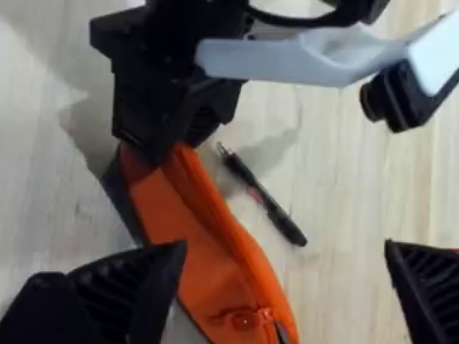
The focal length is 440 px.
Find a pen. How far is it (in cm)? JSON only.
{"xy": [235, 165], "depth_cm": 44.3}
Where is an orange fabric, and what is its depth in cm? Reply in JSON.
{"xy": [230, 292], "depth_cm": 35.3}
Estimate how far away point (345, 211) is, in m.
0.528
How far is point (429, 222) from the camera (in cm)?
61.0
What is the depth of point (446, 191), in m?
0.635
